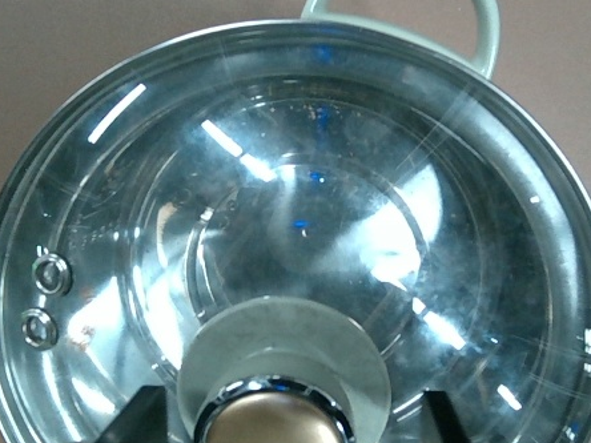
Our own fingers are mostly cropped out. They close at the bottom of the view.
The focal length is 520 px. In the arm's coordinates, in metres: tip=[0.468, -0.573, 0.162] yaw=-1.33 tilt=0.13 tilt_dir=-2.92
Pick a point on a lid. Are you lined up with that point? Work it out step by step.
Lid: at (258, 166)
Where the gripper would land: (293, 424)
Error right in the picture ≈ -0.015 m
Error up in the picture ≈ 0.076 m
Picture right, in the arm's axes = (cos(yaw), sin(yaw)) = (cos(-1.33), sin(-1.33)) = (0.238, -0.971)
Picture up, in the arm's axes = (-sin(yaw), cos(yaw)) = (0.971, 0.238)
Move = error right × picture right + error up × picture up = -0.015 × (0.238, -0.971) + 0.076 × (0.971, 0.238) = (0.070, 0.033) m
New position = tip + move = (0.468, -0.573) + (0.070, 0.033) = (0.538, -0.540) m
Distance to move = √(0.070² + 0.033²) = 0.077 m
Lined up (within 0.02 m)? 0.077 ≥ 0.02, so no
